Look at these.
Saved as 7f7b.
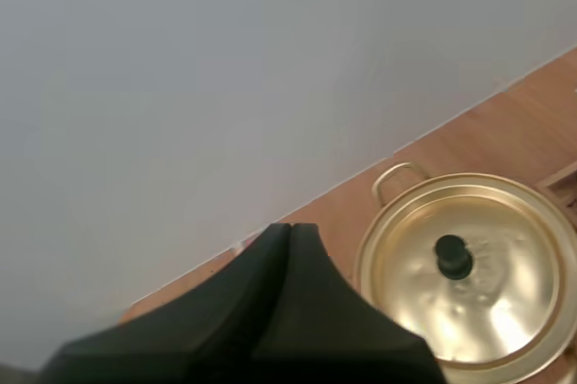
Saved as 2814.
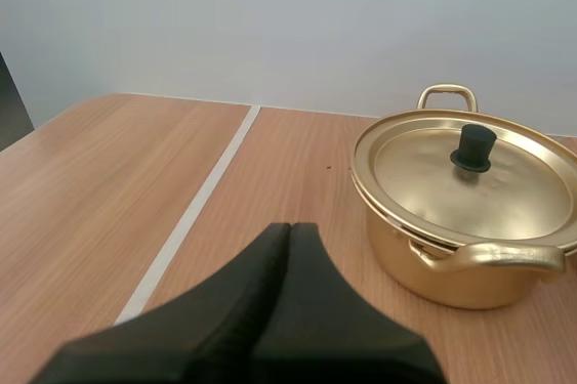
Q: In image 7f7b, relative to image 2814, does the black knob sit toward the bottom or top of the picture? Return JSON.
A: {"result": "bottom"}
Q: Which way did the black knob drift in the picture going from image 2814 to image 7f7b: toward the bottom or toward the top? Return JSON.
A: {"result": "toward the bottom"}
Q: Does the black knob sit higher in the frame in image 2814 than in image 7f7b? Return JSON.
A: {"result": "yes"}
